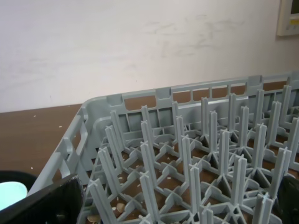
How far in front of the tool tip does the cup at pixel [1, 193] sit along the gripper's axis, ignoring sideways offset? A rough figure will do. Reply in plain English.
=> Moving straight along its axis, the tool tip reaches the level of the cup at pixel [1, 193] after 10 centimetres.
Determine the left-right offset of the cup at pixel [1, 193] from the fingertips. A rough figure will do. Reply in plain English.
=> To line the gripper up with the cup at pixel [1, 193], it needs to move 20 centimetres to the left.
